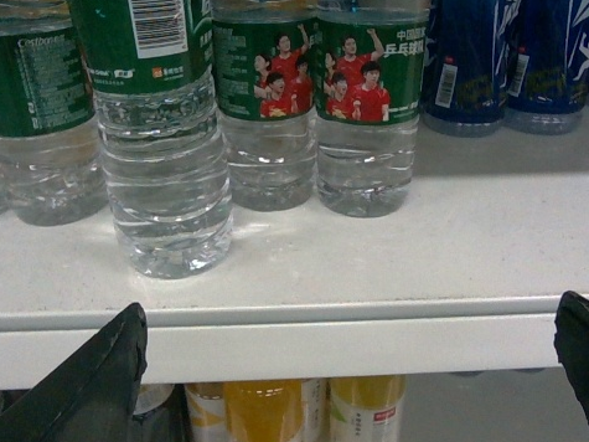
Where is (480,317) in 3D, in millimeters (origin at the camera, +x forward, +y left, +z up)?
(241, -90, -47)

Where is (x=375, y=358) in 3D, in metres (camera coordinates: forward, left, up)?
(0.242, -0.039, -0.067)

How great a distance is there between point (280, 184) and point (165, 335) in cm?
12.2

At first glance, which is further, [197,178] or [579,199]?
[579,199]

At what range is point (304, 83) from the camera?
28.3 cm

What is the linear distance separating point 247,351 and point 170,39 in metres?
0.14

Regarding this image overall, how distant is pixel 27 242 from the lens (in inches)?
11.56

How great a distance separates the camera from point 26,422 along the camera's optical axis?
6.9 cm

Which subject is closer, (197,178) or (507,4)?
(197,178)

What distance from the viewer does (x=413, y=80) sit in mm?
271

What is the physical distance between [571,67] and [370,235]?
251 millimetres

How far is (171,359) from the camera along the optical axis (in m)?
0.24

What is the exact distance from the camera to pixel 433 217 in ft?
1.03

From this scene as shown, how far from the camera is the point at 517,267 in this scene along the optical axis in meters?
0.27

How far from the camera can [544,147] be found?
41.0 cm

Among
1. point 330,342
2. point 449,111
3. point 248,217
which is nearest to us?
point 330,342

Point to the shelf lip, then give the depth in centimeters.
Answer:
(391,337), 24.0 centimeters

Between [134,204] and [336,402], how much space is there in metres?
0.28
